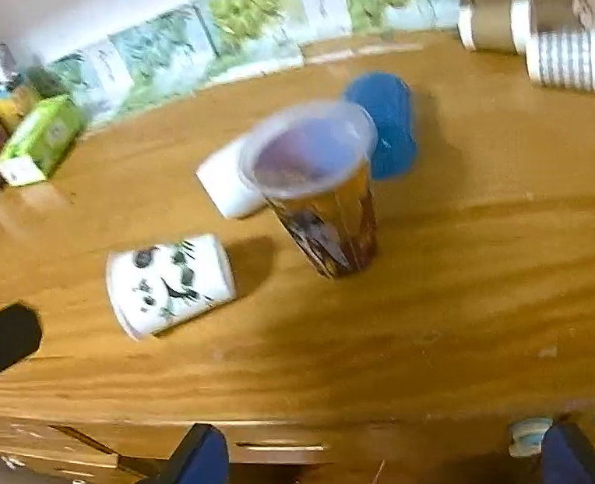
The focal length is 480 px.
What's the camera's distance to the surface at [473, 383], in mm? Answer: 278 mm
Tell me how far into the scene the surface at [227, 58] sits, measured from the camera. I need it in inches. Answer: 26.7 in
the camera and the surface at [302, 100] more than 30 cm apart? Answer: yep
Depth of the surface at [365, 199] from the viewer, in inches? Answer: 12.3 in
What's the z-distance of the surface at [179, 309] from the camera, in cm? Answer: 35.1 cm
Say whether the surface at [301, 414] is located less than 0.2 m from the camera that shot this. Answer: nope
